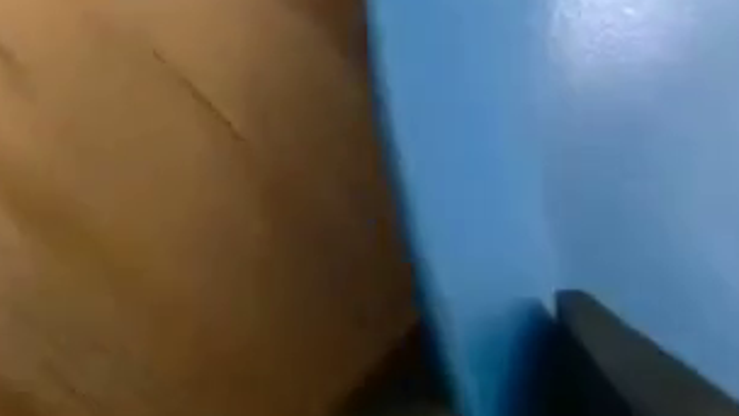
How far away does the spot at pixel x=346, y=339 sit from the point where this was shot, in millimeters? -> 110mm
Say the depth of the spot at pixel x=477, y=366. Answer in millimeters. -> 79mm
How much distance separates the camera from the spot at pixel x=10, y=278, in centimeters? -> 8.9cm
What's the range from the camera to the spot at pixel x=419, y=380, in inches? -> 3.1in
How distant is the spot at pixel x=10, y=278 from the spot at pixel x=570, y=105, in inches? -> 3.1in
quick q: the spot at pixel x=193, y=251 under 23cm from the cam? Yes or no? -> Yes
